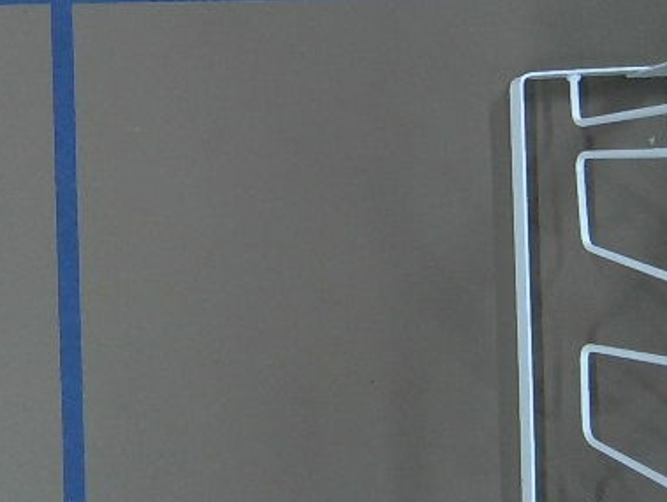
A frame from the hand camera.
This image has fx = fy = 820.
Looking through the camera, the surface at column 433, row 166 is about 39.0 cm away.
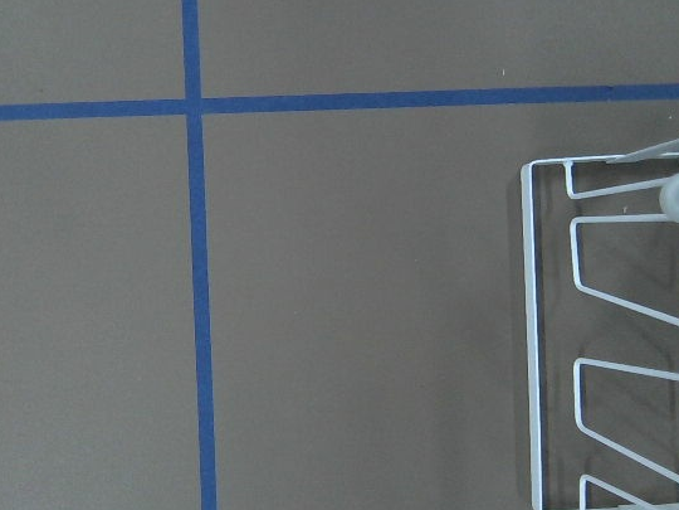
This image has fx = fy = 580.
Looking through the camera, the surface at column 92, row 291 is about 37.1 cm away.
